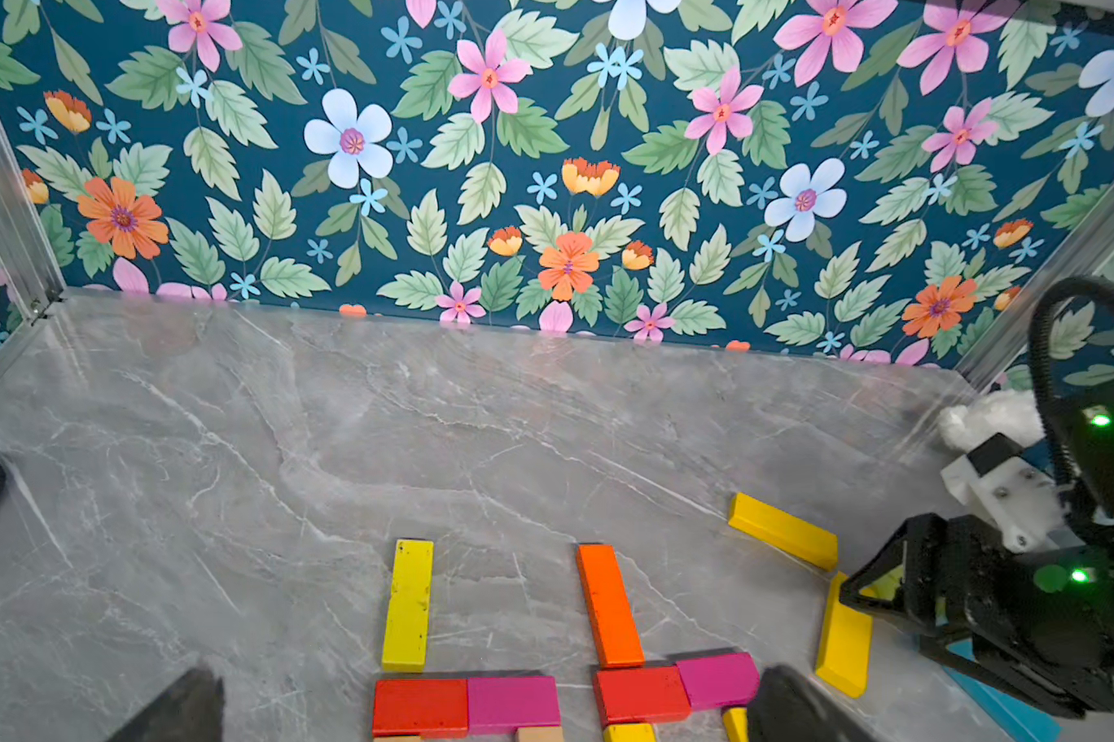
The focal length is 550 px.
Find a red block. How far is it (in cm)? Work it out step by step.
Pixel: (414, 704)
Edge pixels: (374, 708), (467, 708)
Size in pixels = 467 − 374 = 93 px
True size ≈ 5.8 cm
Depth = focal length × true size ÷ size in pixels = 550 × 5.8 ÷ 93 = 34.3 cm
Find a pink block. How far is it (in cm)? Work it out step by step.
Pixel: (511, 701)
Edge pixels: (468, 706), (558, 702)
Size in pixels = √((558 − 468)² + (706 − 702)²) = 90 px
True size ≈ 6.0 cm
Depth = focal length × true size ÷ size in pixels = 550 × 6.0 ÷ 90 = 36.7 cm
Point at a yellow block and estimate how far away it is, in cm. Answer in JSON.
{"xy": [772, 525], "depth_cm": 49.4}
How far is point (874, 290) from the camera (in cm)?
66.8
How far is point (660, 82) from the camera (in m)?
0.52
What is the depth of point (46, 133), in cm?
52.9
